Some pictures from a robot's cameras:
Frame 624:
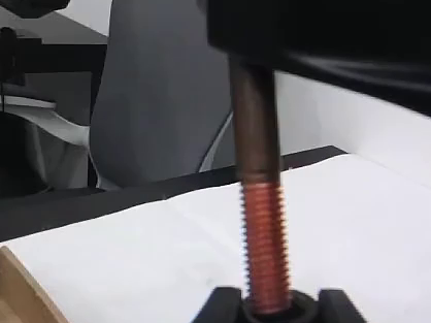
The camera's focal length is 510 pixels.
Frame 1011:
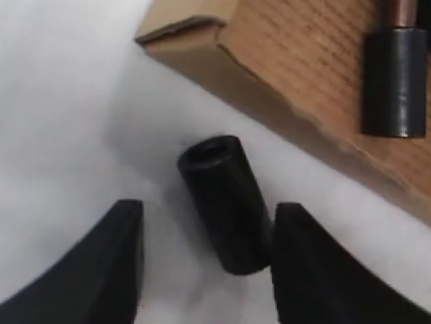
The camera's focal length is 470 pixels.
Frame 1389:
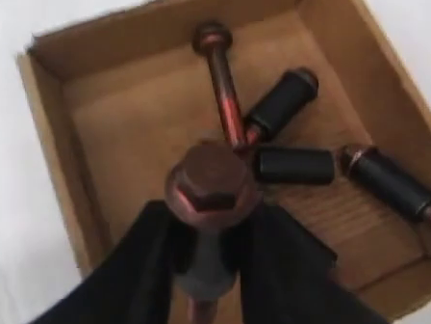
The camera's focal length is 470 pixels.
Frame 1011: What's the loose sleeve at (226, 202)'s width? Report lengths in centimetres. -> Maybe 1.7 cm.
